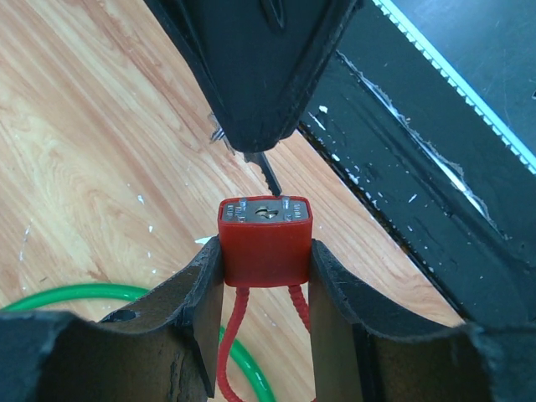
Prompt: Let's figure out how wide the red lock is. In millimeters, please. Answer in JSON.
Response: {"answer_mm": 32}

